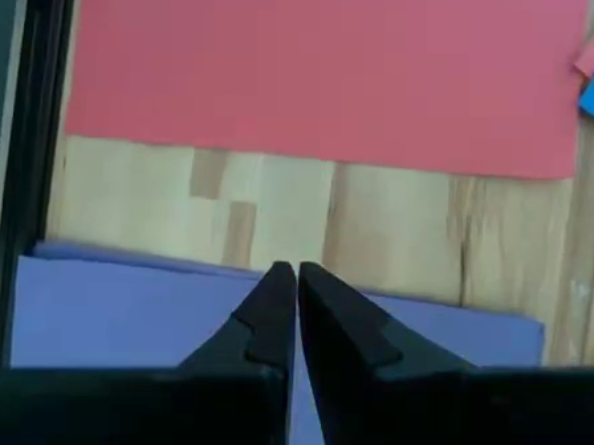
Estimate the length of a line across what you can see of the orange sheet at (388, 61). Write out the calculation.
Physical span ≈ 30.7 cm
Edge pixels: (77, 42), (578, 74)
Span in the image = sqrt((578 - 77)^2 + (74 - 42)^2) = 502 px
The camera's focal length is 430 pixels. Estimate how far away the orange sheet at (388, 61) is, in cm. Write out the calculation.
Depth = focal length * physical span / span in the image = 430 * 30.7 / 502 = 26.3 cm
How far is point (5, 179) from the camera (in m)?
0.284
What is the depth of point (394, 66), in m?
0.254
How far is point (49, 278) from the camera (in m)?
0.271
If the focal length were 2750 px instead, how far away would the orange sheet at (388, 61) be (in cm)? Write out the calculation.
Depth = focal length * physical span / span in the image = 2750 * 30.7 / 502 = 168.2 cm
